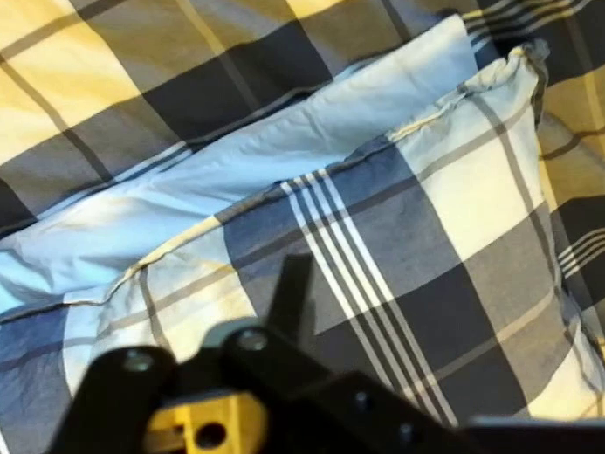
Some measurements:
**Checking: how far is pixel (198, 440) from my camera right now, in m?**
0.117

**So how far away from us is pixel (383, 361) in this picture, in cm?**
49.4

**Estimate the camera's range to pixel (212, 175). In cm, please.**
59.5

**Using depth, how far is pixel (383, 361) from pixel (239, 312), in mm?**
117

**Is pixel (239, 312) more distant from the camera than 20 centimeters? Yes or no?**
Yes.

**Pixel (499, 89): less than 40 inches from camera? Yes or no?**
Yes.

